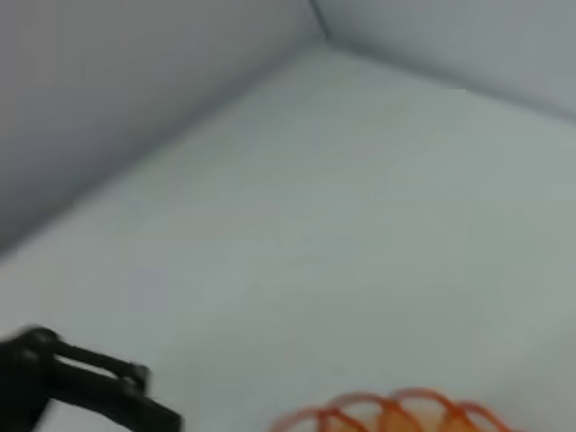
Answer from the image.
Query: Out of the point at (83, 170) and the point at (519, 174), which is closer in?
Result: The point at (519, 174).
Query: What's the depth to the point at (263, 181), in millimetres?
Result: Roughly 766 mm.
Query: From the camera, how far is the point at (184, 205), in millimetres?
Result: Roughly 786 mm.
Query: Out of the point at (505, 317) and the point at (438, 116), which one is the farther away?
Result: The point at (438, 116).
Query: What is the distance between the camera and the point at (168, 271), in millimetres?
Result: Roughly 717 mm.
Query: How long would a straight line from the point at (263, 181) to the point at (519, 174) be, in millimetres?
Result: Roughly 206 mm.
Query: Estimate the distance that separates the point at (184, 205) and the point at (83, 170). Answer in millimetres.
Result: Roughly 137 mm.
